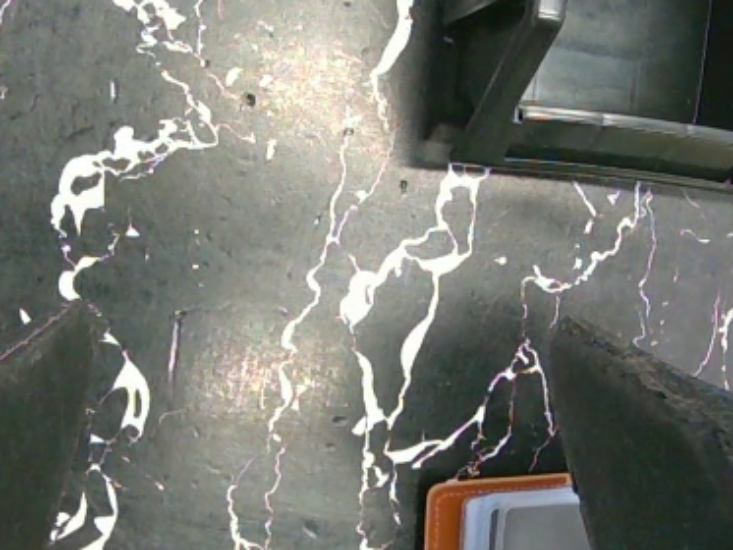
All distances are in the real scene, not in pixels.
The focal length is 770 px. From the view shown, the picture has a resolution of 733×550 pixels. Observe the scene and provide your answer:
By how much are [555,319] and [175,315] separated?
0.146 meters

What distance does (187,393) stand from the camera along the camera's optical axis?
0.277 meters

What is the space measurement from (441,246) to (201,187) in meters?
0.092

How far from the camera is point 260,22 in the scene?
0.264 metres

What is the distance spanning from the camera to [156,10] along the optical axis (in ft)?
0.837

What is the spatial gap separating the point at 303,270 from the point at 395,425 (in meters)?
0.070

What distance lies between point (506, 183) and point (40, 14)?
0.579ft

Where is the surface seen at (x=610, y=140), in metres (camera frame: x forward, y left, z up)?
(0.260, -0.082, 0.045)

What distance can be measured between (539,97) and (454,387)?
0.115 m

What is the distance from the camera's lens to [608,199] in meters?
0.306

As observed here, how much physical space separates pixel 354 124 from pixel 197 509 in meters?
0.152

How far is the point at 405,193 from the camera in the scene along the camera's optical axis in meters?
0.286

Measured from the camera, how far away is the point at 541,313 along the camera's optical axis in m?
0.306

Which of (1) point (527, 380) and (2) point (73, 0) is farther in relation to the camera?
(1) point (527, 380)

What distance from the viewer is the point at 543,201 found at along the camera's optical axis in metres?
0.299

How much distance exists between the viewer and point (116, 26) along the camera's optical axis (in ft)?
0.830

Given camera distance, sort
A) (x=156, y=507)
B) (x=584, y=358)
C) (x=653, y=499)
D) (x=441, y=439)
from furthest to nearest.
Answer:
(x=441, y=439) > (x=156, y=507) > (x=584, y=358) > (x=653, y=499)

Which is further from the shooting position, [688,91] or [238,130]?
[688,91]

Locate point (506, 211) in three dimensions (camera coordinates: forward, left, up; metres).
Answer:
(0.296, -0.053, 0.025)

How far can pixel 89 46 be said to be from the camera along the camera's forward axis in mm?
252

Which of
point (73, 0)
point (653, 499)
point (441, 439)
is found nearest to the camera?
point (653, 499)

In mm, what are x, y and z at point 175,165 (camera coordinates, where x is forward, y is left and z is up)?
(265, 67, 38)

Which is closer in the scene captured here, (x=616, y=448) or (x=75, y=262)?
(x=616, y=448)
